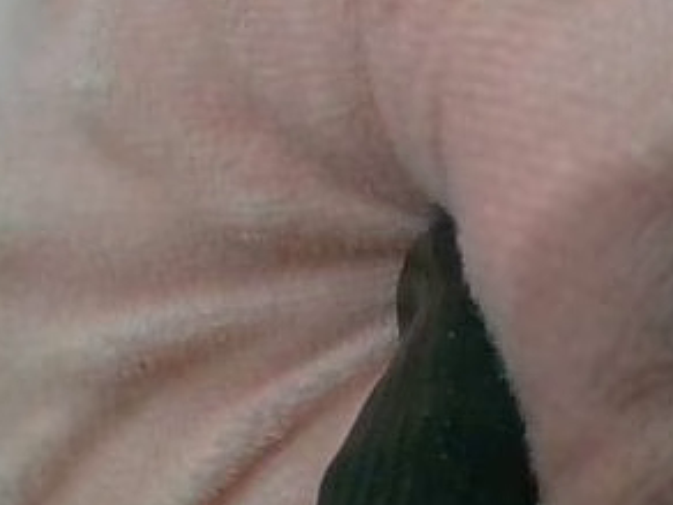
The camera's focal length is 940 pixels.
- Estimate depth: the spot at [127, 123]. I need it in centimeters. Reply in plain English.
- Depth: 10.6 cm.
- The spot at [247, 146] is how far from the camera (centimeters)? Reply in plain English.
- Approximately 10.1 cm.
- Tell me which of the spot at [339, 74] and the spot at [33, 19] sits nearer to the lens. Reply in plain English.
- The nearer one is the spot at [339, 74].
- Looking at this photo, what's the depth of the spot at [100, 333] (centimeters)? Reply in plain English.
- The spot at [100, 333] sits about 11.0 cm away.
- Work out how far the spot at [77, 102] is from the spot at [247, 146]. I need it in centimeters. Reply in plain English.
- Roughly 2.1 cm in a straight line.
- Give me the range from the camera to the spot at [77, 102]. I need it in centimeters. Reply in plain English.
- It's about 10.9 cm away.
